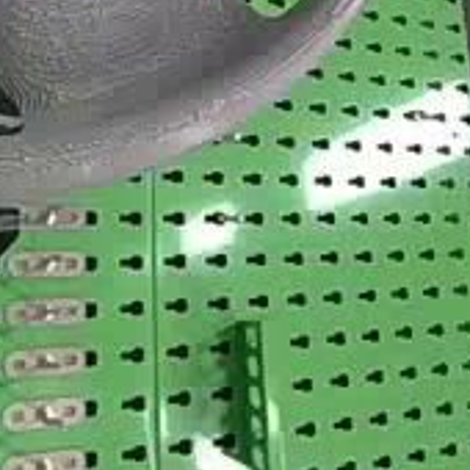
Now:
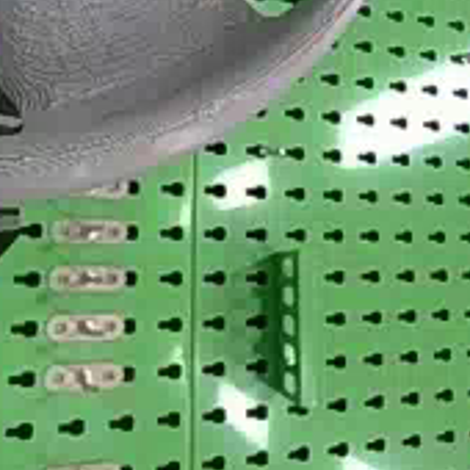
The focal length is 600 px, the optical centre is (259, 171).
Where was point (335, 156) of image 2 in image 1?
[295, 219]
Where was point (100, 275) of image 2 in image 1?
[59, 357]
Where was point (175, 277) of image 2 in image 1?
[137, 354]
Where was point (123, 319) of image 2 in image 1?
[83, 402]
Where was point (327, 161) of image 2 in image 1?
[287, 225]
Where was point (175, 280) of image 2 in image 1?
[137, 357]
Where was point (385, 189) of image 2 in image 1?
[346, 249]
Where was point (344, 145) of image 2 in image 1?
[303, 207]
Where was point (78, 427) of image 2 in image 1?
out of view
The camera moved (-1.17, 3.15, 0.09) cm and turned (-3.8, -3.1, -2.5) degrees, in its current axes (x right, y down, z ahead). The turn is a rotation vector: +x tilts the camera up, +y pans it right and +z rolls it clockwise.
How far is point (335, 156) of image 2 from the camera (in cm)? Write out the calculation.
Match in image 1: (295, 219)
Lens distortion: small
Without the rotation = (295, 219) rotated by (3.8, 3.1, 2.5) degrees = (326, 181)
Parallax in y = 181 - 156 = 25 px
Pixels from centre = 181 - 171 = 10 px
Depth = (focal length · move down - pixels from centre · move ahead) / parallax = (600 · 3.15 - 10 · 0.09) / 25 = (1890 - 0.9) / 25 = 1889.1 / 25 = 75.6 cm
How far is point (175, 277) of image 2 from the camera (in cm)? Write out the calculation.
Match in image 1: (137, 354)
Lens distortion: small
Without the rotation = (137, 354) rotated by (3.8, 3.1, 2.5) degrees = (166, 305)
Parallax in y = 305 - 277 = 28 px
Pixels from centre = 305 - 171 = 134 px
Depth = (focal length · move down - pixels from centre · move ahead) / parallax = (600 · 3.15 - 134 · 0.09) / 28 = (1890 - 12.06) / 28 = 1877.94 / 28 = 67.1 cm
